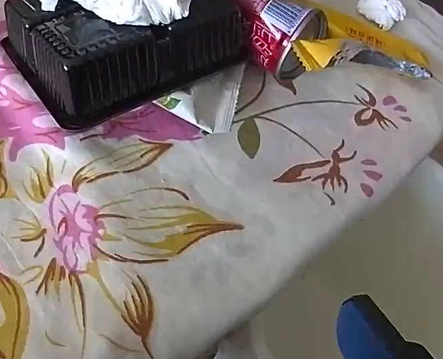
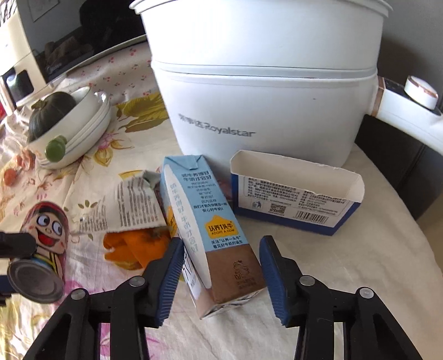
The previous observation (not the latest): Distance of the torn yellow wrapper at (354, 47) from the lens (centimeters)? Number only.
24.4
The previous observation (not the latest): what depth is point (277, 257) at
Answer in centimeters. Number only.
20.0
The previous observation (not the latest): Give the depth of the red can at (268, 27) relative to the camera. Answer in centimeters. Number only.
22.7
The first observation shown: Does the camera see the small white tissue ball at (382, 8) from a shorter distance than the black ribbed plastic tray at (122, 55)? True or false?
false
